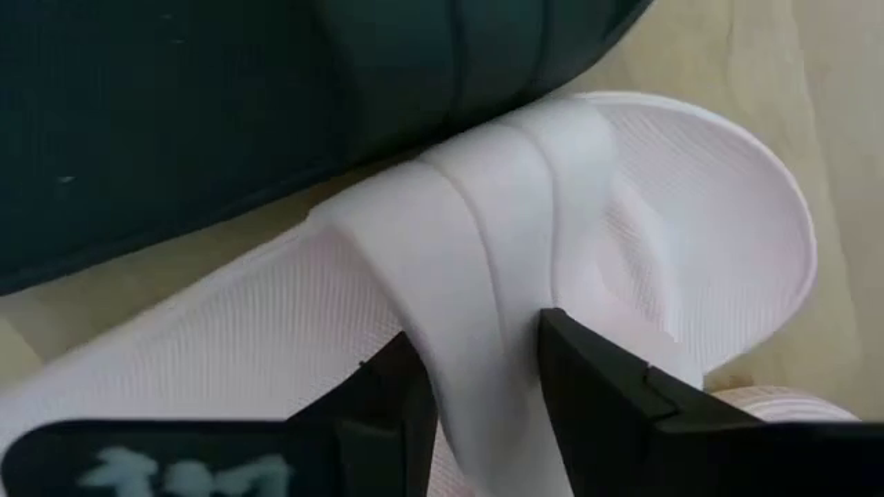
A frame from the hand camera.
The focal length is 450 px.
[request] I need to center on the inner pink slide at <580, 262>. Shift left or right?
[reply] Right, no doubt.
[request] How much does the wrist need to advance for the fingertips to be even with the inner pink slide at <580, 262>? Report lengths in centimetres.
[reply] 1.5 cm ahead.
